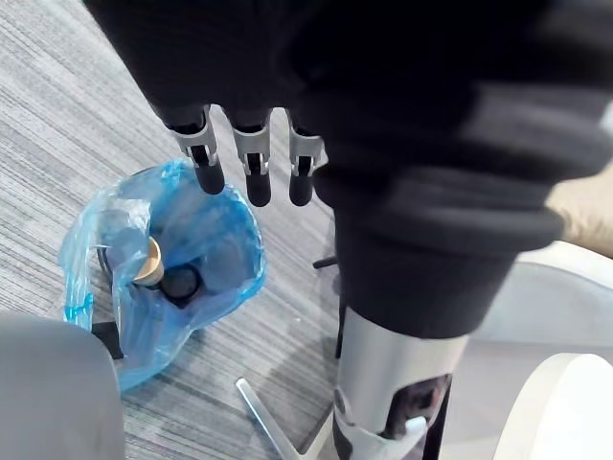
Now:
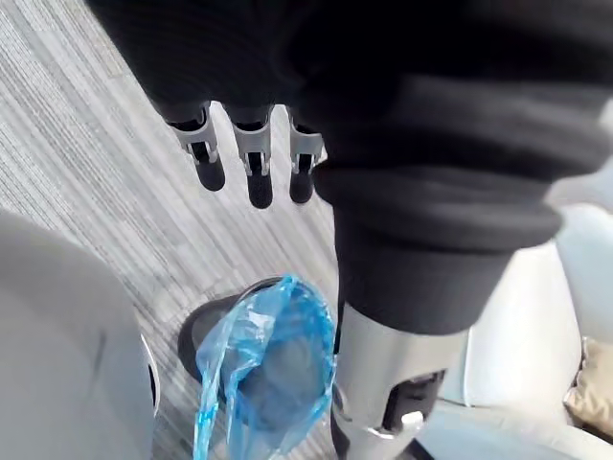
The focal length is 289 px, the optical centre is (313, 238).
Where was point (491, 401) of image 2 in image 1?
hidden
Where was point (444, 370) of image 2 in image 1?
on the gripper
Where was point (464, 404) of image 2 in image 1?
hidden
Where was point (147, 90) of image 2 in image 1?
on the gripper
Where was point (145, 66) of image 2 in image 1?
on the gripper
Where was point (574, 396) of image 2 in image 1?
hidden
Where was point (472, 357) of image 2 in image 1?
hidden
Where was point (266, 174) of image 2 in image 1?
on the gripper
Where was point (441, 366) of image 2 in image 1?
on the gripper
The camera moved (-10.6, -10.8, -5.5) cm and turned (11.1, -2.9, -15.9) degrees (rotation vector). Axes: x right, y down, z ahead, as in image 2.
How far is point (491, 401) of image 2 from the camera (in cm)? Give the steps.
Match in image 1: hidden, so can't triangulate
Depth ≈ 59.4 cm
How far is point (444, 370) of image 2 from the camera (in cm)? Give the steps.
Match in image 1: it moves with the camera, so can't triangulate
Depth ≈ 6.3 cm
